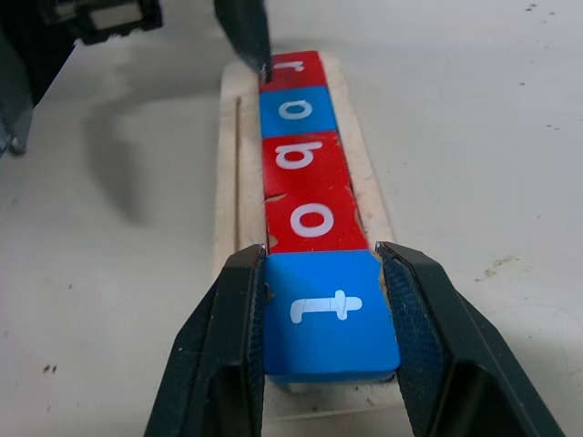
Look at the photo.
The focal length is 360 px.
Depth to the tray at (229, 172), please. Roughly 143 mm
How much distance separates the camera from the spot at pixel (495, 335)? Roughly 63 mm
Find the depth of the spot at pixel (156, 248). Roughly 130 mm
